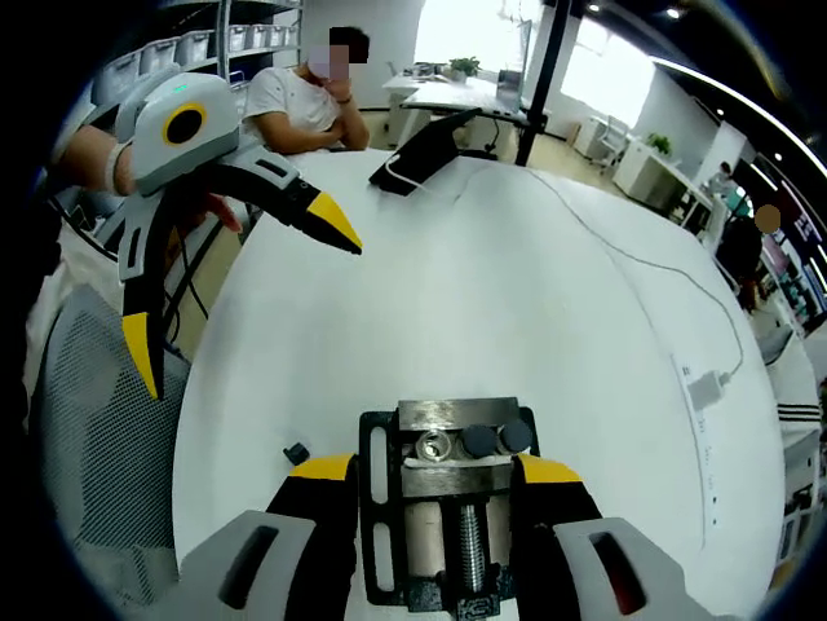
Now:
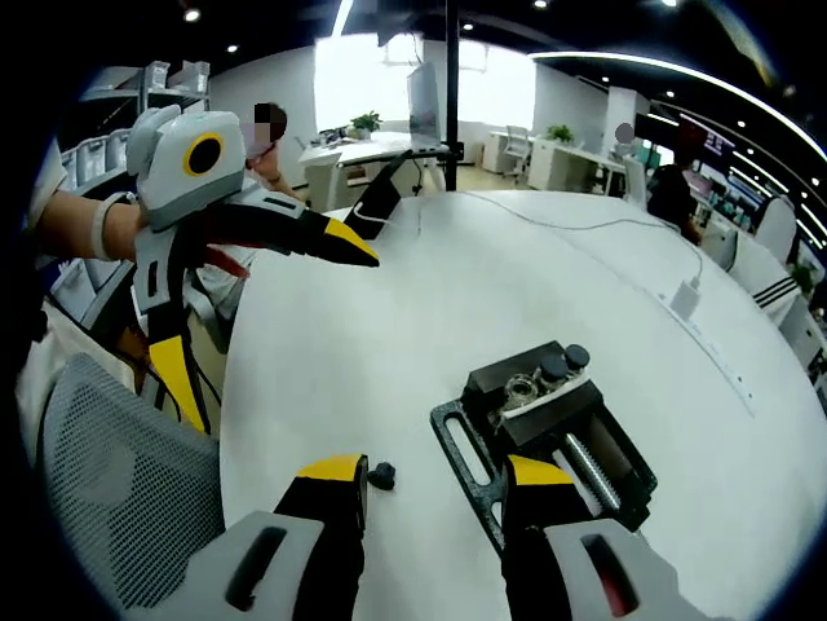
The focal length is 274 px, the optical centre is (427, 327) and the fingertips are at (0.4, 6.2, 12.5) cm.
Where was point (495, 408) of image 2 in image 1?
[413, 444]
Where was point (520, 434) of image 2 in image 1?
[416, 485]
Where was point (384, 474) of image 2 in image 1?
[297, 456]
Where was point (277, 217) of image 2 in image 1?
[264, 185]
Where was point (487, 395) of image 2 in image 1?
[403, 432]
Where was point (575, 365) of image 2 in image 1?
[507, 446]
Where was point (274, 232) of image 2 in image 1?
[261, 203]
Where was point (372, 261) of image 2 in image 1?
[355, 249]
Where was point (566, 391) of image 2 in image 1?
[487, 464]
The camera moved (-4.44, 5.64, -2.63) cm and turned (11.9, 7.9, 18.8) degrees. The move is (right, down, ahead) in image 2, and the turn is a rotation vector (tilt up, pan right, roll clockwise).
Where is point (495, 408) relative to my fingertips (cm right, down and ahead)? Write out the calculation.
Match in image 1: (413, 444)
Lens distortion: small
With the camera's turn undone = (413, 444) rotated by (-11.9, -7.9, -18.8) degrees = (425, 524)
Shift in y = 524 − 408 = 116 px
Pixels from centre = 524 − 327 = 197 px
Depth = (focal length × move down − pixels from centre × move ahead) / shift = (274 × 5.64 − 197 × (-2.63)) / 116 = (1545.36 − (-518.11)) / 116 = 2063.47 / 116 = 17.8 cm
Right of the camera ≈ 4.7 cm
Down from the camera ≈ 5.5 cm
From the fingertips = (right, down, depth) − fingertips = (4.7, 5.5, 17.8) − (0.4, 6.2, 12.5) = (4.3, -0.7, 5.3) cm
Is that point where the fingertips would close? no
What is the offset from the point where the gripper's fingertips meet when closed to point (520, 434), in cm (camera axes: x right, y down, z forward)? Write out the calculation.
Match in image 1: (416, 485)
Lens distortion: too large to triangulate
Depth ≈ 14.4 cm
Right of the camera ≈ 5.4 cm
Down from the camera ≈ 6.2 cm
From the fingertips = (right, down, depth) − fingertips = (5.4, 6.2, 14.4) − (0.4, 6.2, 12.5) = (5.0, 0.0, 1.9) cm
Is that point where the fingertips would close? no
